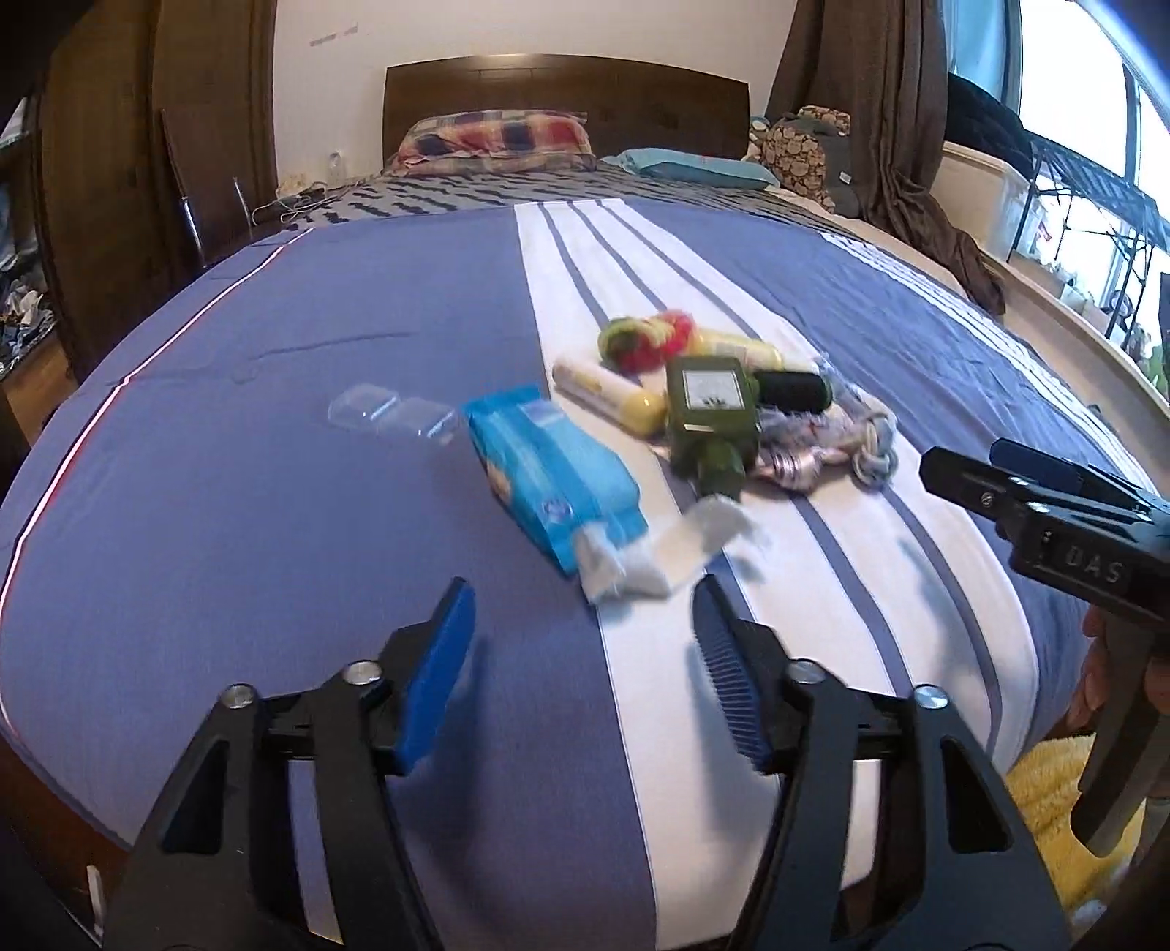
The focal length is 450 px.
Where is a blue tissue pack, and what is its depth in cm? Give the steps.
Position in the image: (554, 477)
Endpoints: (506, 506), (594, 440)
Apparent size = √((594 − 506)² + (506 − 440)²) = 110 px
True size ≈ 4.3 cm
Depth = focal length × true size / apparent size = 450 × 4.3 / 110 = 17.6 cm
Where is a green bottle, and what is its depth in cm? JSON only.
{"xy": [713, 427], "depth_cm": 18.2}
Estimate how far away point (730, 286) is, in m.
0.385
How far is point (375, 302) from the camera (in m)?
0.334
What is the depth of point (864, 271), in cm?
58.4
